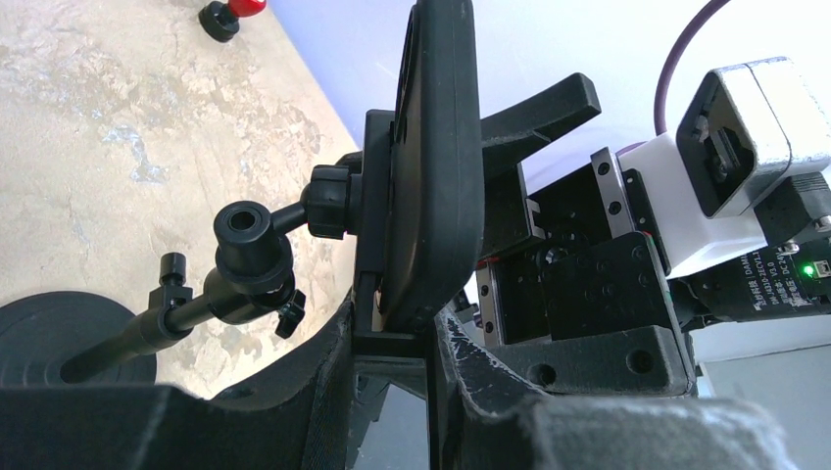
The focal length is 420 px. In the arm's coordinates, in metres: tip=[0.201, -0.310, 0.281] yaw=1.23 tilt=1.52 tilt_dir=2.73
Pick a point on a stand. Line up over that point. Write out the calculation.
Stand: at (245, 255)
Spot straight below the gripper: (52, 421)
Error right in the image ≈ -0.036 m (measured in the arm's xy plane; from this camera angle, the point appears right of the landing spot)
Error up in the image ≈ 0.020 m
Image right, in the arm's axes = (cos(yaw), sin(yaw)) = (cos(1.23), sin(1.23)) = (0.334, 0.942)
Image up, in the arm's axes = (-sin(yaw), cos(yaw)) = (-0.942, 0.334)
Move = error right · image right + error up · image up = -0.036 · (0.334, 0.942) + 0.020 · (-0.942, 0.334) = (-0.031, -0.027) m
Target = tip + move = (0.201, -0.310) + (-0.031, -0.027) = (0.170, -0.337) m
Distance to move = √((-0.031)² + (-0.027)²) = 0.041 m
Lined up already (within 0.02 m)? 0.041 ≥ 0.02, so no
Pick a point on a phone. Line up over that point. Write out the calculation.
Phone: at (436, 147)
Spot straight below the gripper: (52, 421)
Error right in the image ≈ -0.056 m (measured in the arm's xy plane; from this camera angle, the point appears right of the landing spot)
Error up in the image ≈ -0.002 m
Image right, in the arm's axes = (cos(yaw), sin(yaw)) = (cos(1.23), sin(1.23)) = (0.334, 0.942)
Image up, in the arm's axes = (-sin(yaw), cos(yaw)) = (-0.942, 0.334)
Move = error right · image right + error up · image up = -0.056 · (0.334, 0.942) + (-0.002) · (-0.942, 0.334) = (-0.017, -0.053) m
Target = tip + move = (0.201, -0.310) + (-0.017, -0.053) = (0.184, -0.363) m
Distance to move = √((-0.017)² + (-0.053)²) = 0.056 m
Lined up already (within 0.02 m)? 0.056 ≥ 0.02, so no
